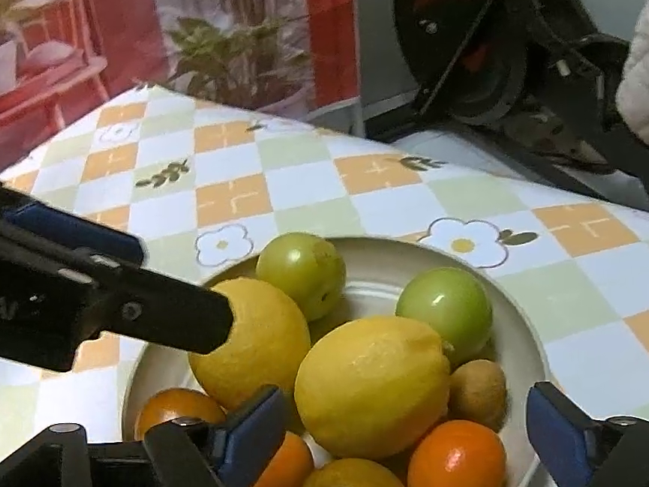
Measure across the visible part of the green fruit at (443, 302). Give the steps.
Real span ≈ 4.9 cm
Edge pixels: (414, 276), (491, 346)
Span in the image = √((491 - 414)² + (346 - 276)²) = 104 px
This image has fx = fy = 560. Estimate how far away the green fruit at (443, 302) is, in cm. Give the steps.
Distance = focal length · real span / span in the image = 560 · 4.9 / 104 = 26.4 cm
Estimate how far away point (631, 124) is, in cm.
67.9
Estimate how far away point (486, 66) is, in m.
1.181
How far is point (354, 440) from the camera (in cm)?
20.7
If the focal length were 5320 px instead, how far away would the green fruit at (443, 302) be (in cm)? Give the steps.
Distance = focal length · real span / span in the image = 5320 · 4.9 / 104 = 250.7 cm
